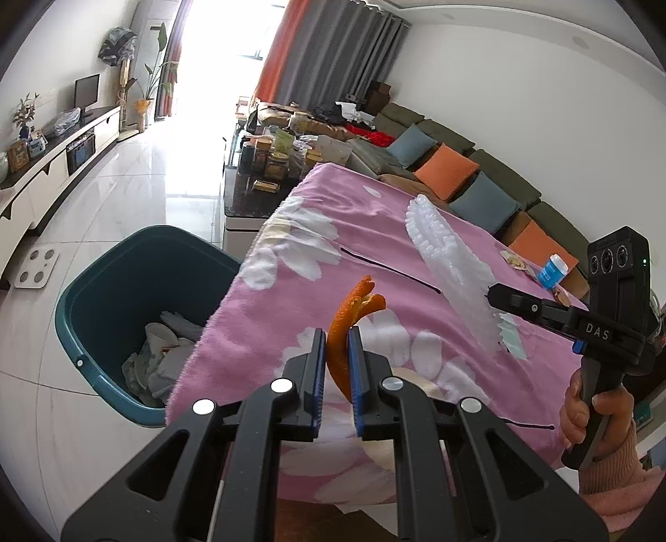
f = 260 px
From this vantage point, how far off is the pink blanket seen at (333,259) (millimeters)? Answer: 229 mm
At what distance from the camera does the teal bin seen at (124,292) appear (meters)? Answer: 0.211 m
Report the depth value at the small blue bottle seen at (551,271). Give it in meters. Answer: 0.429 m
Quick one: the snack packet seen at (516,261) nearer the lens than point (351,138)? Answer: Yep
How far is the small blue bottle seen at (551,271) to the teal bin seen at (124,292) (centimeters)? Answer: 75.7 cm
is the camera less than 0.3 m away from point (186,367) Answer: Yep
